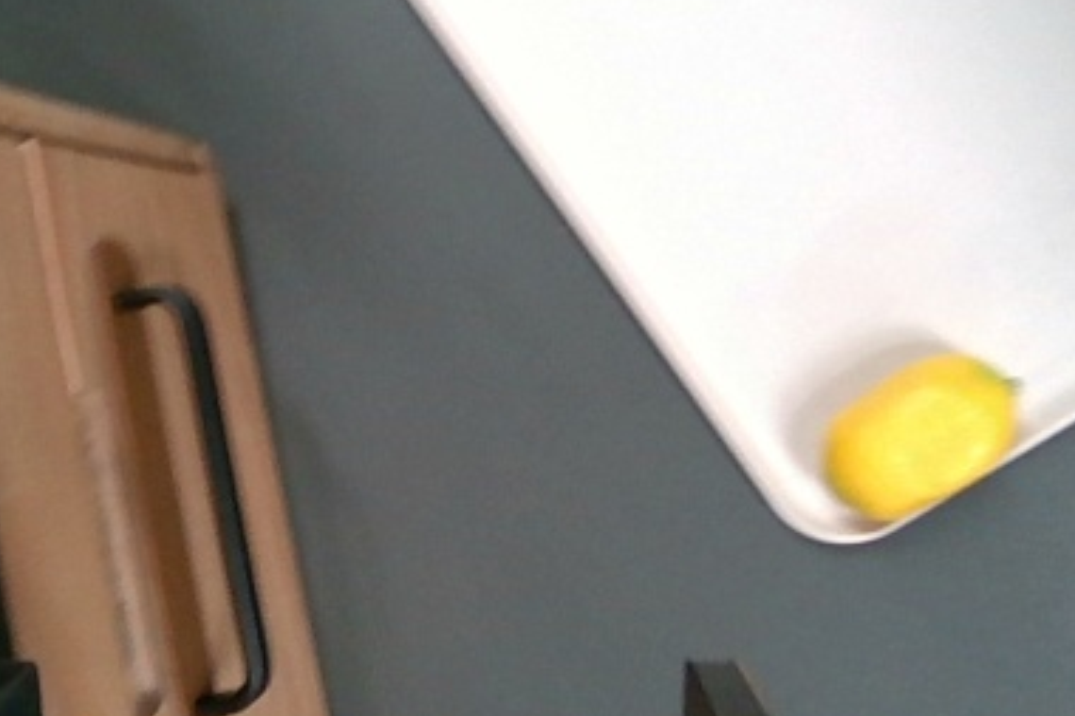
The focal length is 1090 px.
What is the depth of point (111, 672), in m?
0.38
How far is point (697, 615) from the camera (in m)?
0.50
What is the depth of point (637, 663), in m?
0.51
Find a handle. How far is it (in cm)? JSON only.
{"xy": [222, 703], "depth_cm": 41.8}
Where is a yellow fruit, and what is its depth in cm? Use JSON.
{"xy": [937, 420], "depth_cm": 43.2}
